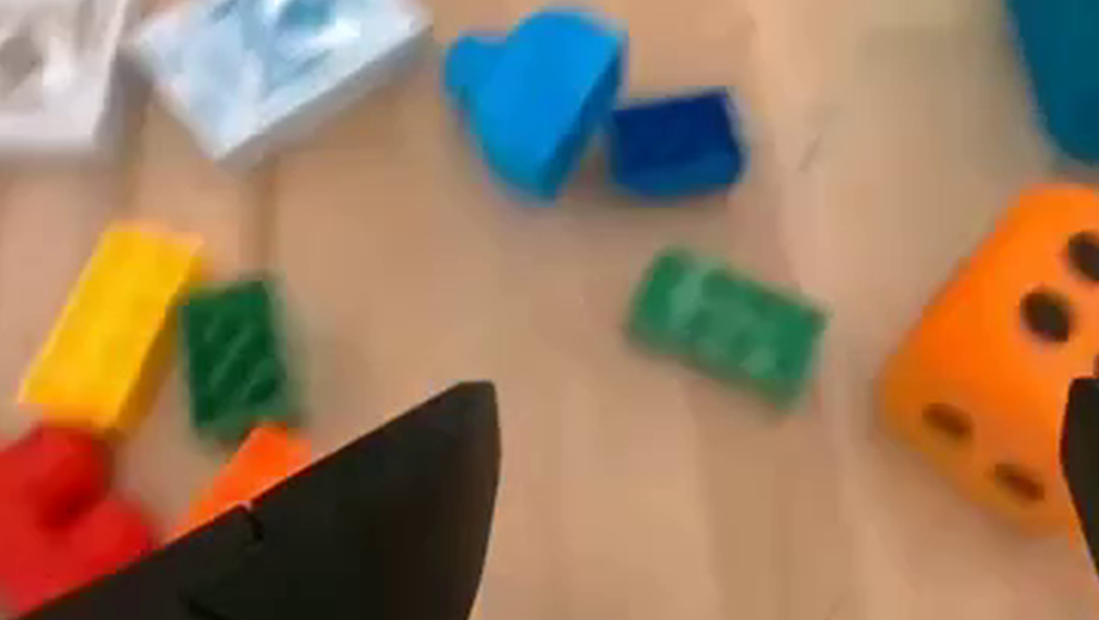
- Before I do anything, I need to know how wide the green brick located at (x=715, y=319) is. (Unit: cm)
- 3.4cm.
- how wide the blue brick located at (x=532, y=80) is? (Unit: cm)
- 6.2cm.
- How long is the green brick located at (x=715, y=319), as best you can tell? (Unit: cm)
- 6.2cm.
- How far is the blue brick located at (x=532, y=80) from where the picture was taken? (Unit: cm)
- 35.3cm.
